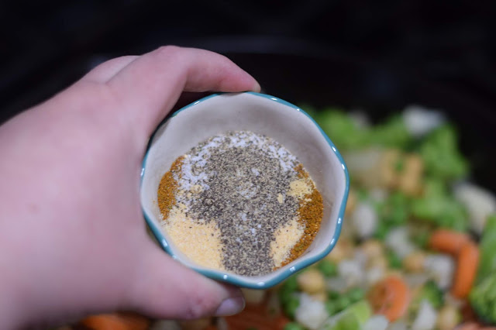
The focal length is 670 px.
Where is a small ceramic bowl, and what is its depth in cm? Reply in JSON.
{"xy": [260, 123], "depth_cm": 26.4}
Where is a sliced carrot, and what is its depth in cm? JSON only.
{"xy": [465, 269], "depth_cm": 36.4}
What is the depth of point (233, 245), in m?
0.250
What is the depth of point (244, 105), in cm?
26.1
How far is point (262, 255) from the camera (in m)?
0.250
